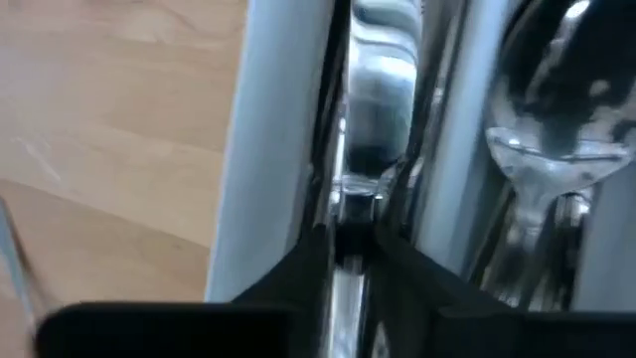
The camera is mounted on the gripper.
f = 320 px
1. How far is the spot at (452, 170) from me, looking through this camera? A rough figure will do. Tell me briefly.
9 cm, roughly.
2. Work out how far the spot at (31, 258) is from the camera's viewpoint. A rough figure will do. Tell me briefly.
I'd estimate 20 cm.
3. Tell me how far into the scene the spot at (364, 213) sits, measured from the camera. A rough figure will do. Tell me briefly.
Close to 9 cm.
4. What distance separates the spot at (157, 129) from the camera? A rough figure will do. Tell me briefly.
Looks like 16 cm.
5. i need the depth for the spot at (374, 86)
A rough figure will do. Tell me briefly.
I'd estimate 8 cm.
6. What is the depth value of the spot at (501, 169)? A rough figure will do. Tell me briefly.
9 cm.
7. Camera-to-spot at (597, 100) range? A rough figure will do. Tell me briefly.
8 cm, roughly.
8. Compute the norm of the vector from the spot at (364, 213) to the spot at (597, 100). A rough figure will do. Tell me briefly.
Around 6 cm, point to point.
